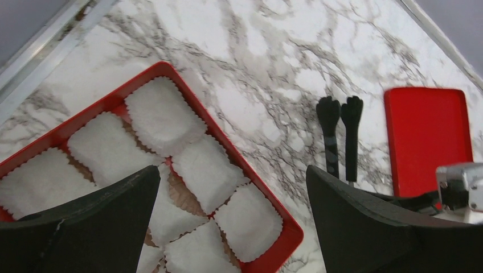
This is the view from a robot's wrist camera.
Query: Relative to my fingertips, how far to the side is the tray at <270, 261>?
Result: 3.8 centimetres to the right
Query: how far away is the tray at <270, 261> from the camera in this shot
Result: 28.4 centimetres
